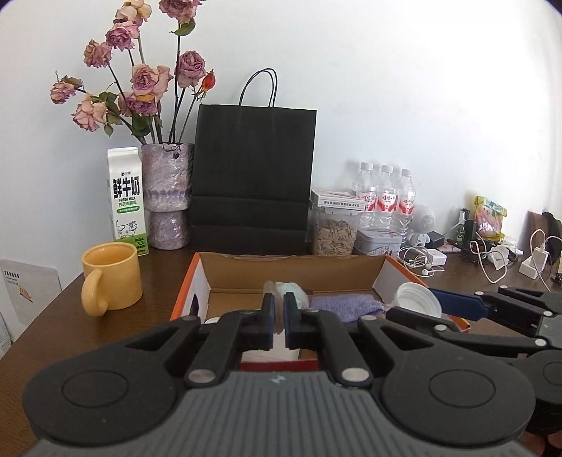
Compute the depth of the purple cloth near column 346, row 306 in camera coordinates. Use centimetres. About 31.7 cm from the camera.
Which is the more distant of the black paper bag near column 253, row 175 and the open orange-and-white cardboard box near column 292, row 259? Probably the black paper bag.
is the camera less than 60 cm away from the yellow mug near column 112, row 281 Yes
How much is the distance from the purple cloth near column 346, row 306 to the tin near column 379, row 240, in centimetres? About 30.5 cm apart.
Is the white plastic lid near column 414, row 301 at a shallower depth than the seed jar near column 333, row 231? Yes
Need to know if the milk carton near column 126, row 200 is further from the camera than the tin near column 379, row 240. No
